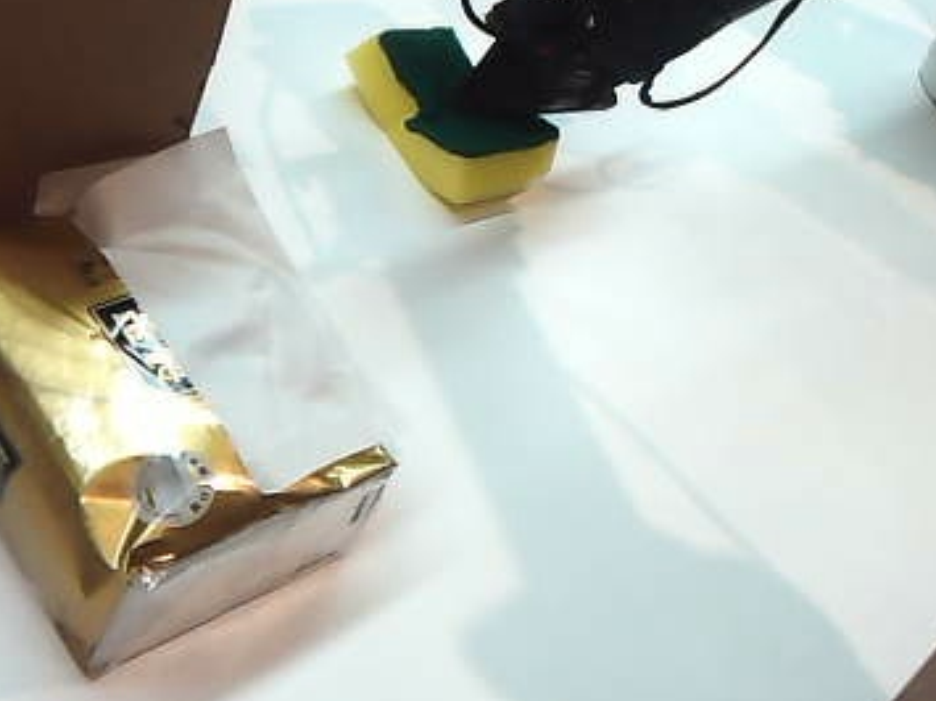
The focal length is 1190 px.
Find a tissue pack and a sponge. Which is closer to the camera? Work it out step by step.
Tissue pack: at (122, 496), depth ≈ 34.3 cm
Sponge: at (473, 159), depth ≈ 57.1 cm
Compare the depths: 34.3 < 57.1
Closer: tissue pack
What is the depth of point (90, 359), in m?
0.361
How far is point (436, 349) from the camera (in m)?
0.522
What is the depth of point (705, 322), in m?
0.626
